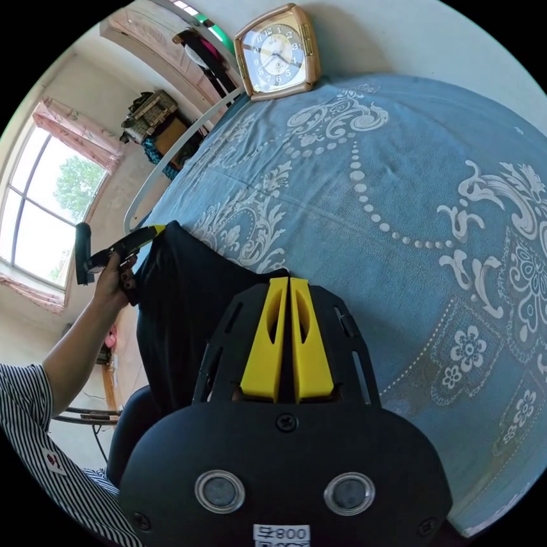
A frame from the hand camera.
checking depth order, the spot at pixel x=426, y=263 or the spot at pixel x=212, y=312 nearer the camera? The spot at pixel x=426, y=263
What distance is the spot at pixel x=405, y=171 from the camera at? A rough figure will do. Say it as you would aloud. Eighteen centimetres
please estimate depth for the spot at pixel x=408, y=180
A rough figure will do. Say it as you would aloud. Seventeen centimetres
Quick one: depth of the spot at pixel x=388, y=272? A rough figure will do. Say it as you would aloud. Sixteen centimetres
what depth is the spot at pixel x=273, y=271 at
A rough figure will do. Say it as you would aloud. Twenty-three centimetres
